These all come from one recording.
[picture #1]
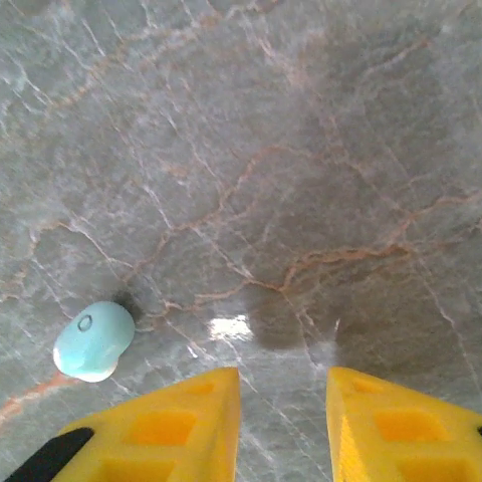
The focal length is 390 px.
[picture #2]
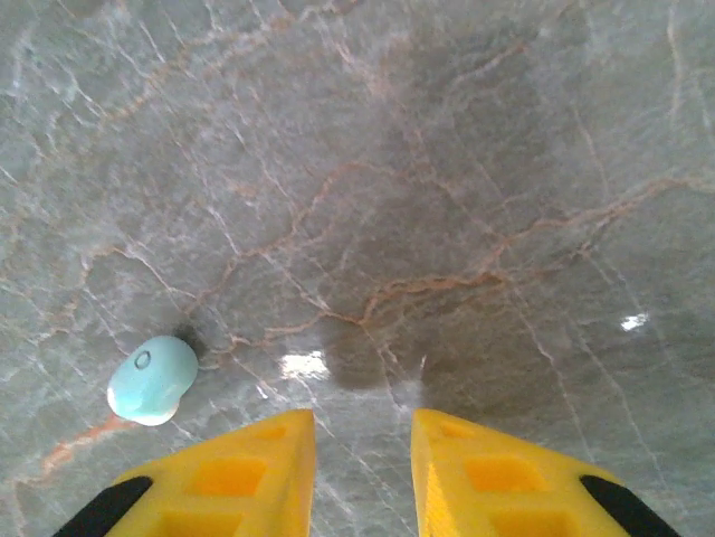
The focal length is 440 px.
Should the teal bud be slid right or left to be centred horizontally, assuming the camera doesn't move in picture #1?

Right.

